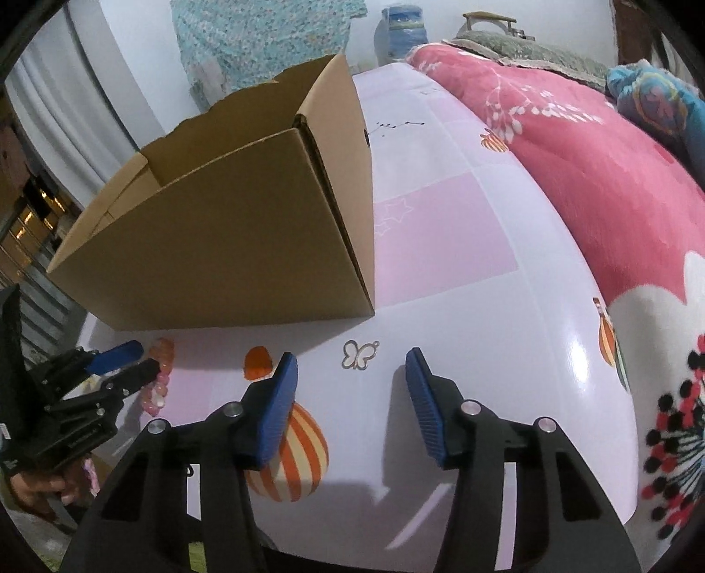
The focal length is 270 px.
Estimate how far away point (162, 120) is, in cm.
110.4
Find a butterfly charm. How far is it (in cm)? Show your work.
Position in the image: (359, 354)
Opposite edges: (343, 354), (375, 355)
Size in the image = √((375 − 343)² + (355 − 354)²) = 32 px
Actual size ≈ 1.7 cm
Distance = focal length × actual size ÷ size in the image = 270 × 1.7 ÷ 32 = 14.3 cm
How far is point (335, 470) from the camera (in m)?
0.11
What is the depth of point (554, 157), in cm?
15.6
